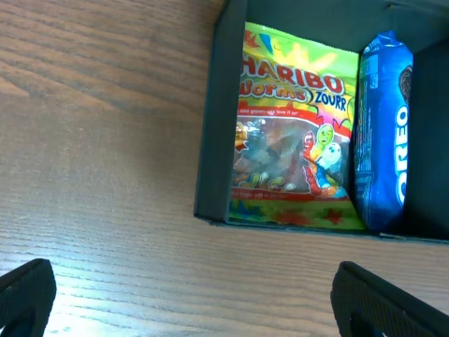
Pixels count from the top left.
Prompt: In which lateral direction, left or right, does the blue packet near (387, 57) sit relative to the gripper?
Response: right

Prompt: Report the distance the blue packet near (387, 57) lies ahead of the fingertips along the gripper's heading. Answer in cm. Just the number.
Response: 21.3

